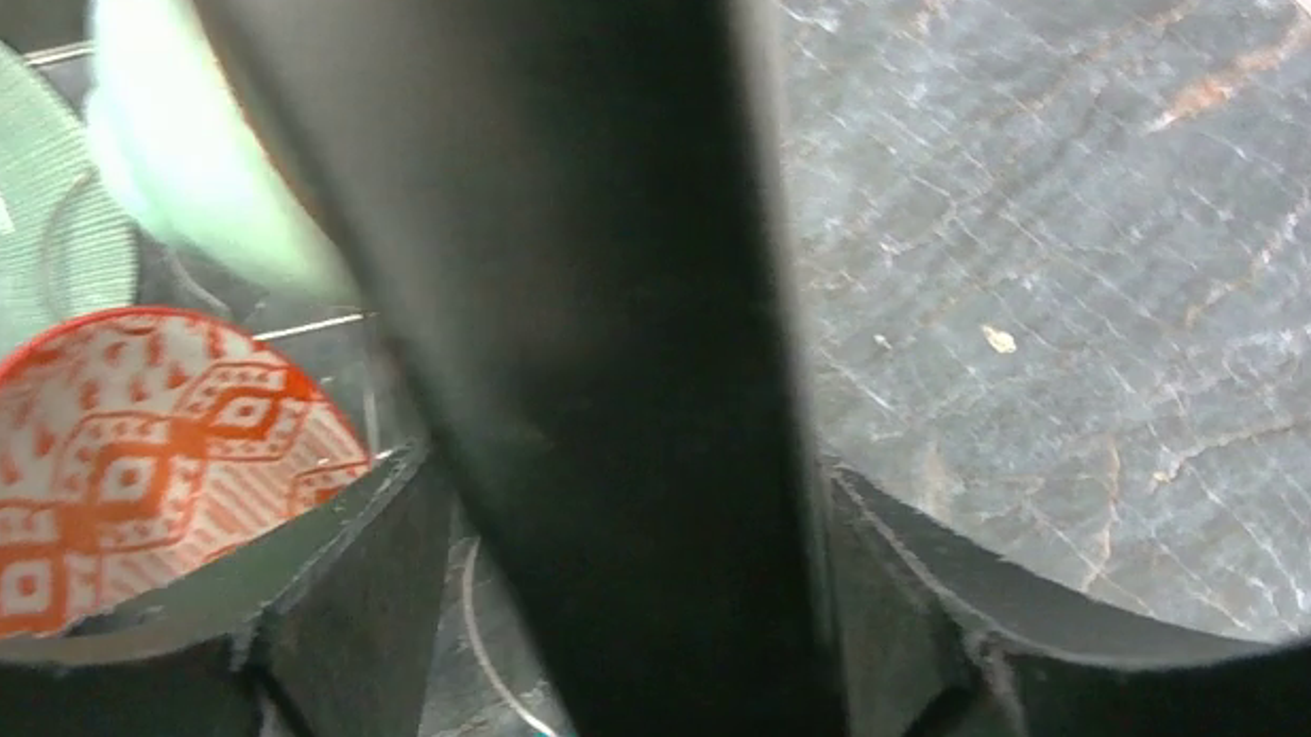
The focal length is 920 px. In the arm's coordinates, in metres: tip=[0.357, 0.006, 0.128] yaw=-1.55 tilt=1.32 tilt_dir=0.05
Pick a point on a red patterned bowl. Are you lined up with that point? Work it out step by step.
Red patterned bowl: at (147, 438)
Spot straight below the gripper: (612, 447)
Error right in the picture ≈ -0.102 m
Error up in the picture ≈ 0.015 m
Picture right, in the arm's axes = (cos(yaw), sin(yaw)) = (cos(-1.55), sin(-1.55)) = (0.021, -1.000)
Picture up, in the arm's axes = (-sin(yaw), cos(yaw)) = (1.000, 0.021)
Move = error right * picture right + error up * picture up = -0.102 * (0.021, -1.000) + 0.015 * (1.000, 0.021) = (0.013, 0.102) m
Goal = tip + move = (0.357, 0.006) + (0.013, 0.102) = (0.370, 0.108) m
Length of the move = sqrt(0.013^2 + 0.102^2) = 0.103 m
Lined up (within 0.02 m)? 0.103 >= 0.02, so no
